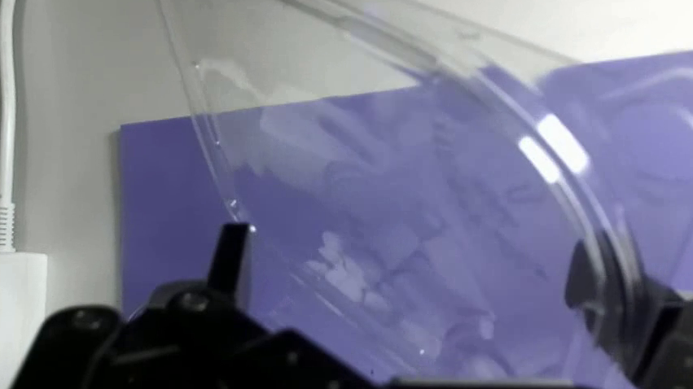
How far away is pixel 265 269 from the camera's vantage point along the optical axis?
30.8 centimetres

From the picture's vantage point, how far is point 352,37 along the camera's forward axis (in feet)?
1.010

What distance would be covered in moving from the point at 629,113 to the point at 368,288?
142 mm

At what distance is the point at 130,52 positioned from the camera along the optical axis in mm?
345

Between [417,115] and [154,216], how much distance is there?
15.5 centimetres

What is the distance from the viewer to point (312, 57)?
0.313m

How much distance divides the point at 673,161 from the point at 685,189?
1.3cm

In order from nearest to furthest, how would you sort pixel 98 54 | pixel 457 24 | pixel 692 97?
pixel 692 97
pixel 457 24
pixel 98 54

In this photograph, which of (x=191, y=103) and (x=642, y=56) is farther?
(x=191, y=103)

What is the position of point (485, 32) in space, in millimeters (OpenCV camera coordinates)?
(67, -78, 294)

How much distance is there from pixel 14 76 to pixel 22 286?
12.7 centimetres

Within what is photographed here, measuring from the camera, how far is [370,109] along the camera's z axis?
299mm

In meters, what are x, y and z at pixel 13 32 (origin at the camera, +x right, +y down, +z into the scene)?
(-0.215, -0.105, 0.369)

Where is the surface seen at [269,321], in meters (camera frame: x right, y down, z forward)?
(-0.040, 0.065, 0.307)

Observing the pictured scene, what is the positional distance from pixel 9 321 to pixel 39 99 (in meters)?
0.136

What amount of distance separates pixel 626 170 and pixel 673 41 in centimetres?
6.1

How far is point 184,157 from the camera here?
0.328 m

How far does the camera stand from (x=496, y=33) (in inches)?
11.50

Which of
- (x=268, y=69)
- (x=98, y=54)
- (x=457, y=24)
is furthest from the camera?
(x=98, y=54)

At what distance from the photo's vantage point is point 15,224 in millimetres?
355

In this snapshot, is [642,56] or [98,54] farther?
[98,54]

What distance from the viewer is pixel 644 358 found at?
0.133 m
